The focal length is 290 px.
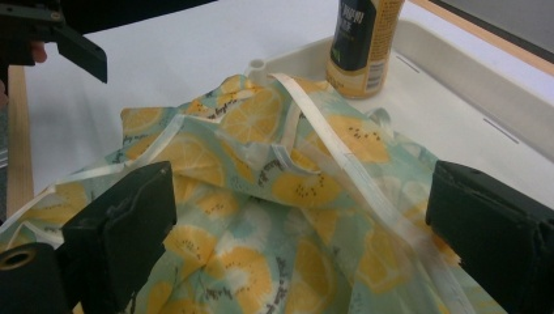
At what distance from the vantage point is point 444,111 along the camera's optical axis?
27.4 cm

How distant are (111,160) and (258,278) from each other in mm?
130

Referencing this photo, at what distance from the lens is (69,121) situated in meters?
0.282

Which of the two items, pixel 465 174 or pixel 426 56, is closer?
pixel 465 174

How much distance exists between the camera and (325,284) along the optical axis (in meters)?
0.170

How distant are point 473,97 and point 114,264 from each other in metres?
0.327

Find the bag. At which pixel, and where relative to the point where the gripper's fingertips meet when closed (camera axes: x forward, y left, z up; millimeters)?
(251, 182), offset (53, 23, -8)

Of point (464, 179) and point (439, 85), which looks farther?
point (439, 85)

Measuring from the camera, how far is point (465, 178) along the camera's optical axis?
7.6cm

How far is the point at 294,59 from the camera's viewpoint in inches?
11.19

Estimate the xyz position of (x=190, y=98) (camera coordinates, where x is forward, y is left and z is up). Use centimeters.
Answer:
(29.8, 9.1, 6.1)

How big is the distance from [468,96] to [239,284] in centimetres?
27.7

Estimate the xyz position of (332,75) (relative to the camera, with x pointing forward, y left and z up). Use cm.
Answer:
(27.9, -5.5, 8.0)

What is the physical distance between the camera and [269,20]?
1.278 ft

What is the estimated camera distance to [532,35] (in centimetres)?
135.0

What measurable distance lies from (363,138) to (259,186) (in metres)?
0.065

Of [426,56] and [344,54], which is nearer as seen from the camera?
[344,54]

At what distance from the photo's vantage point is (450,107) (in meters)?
0.277
